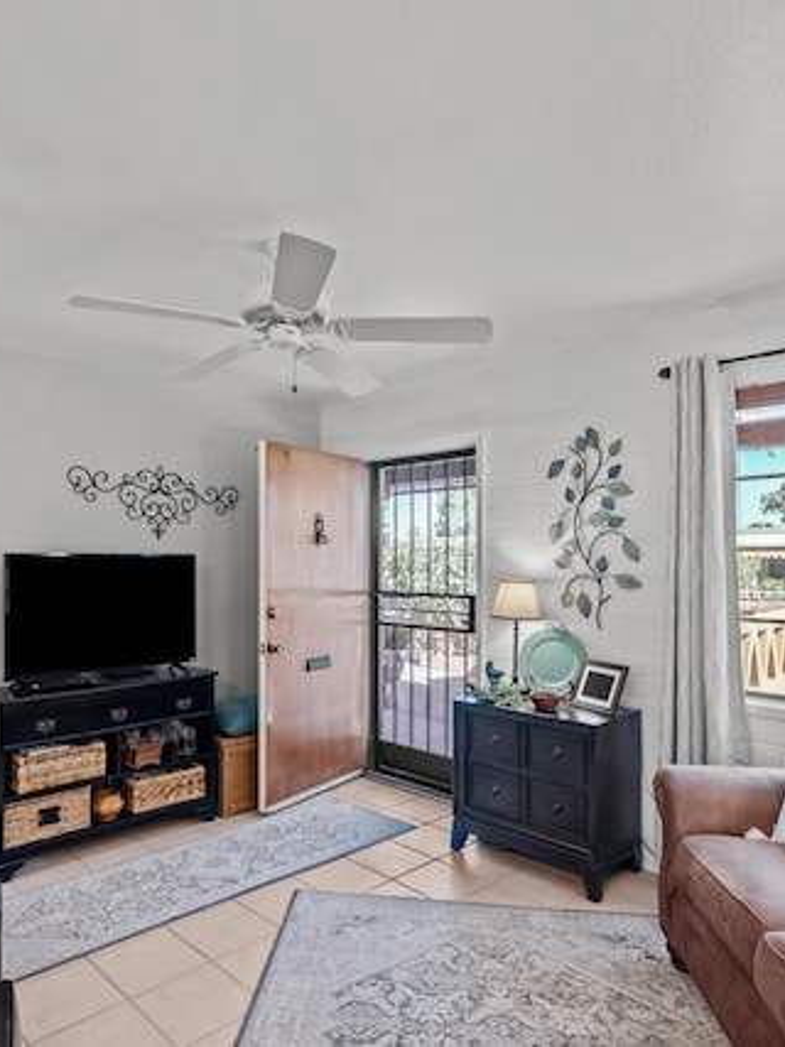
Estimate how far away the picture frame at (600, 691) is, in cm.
336.2
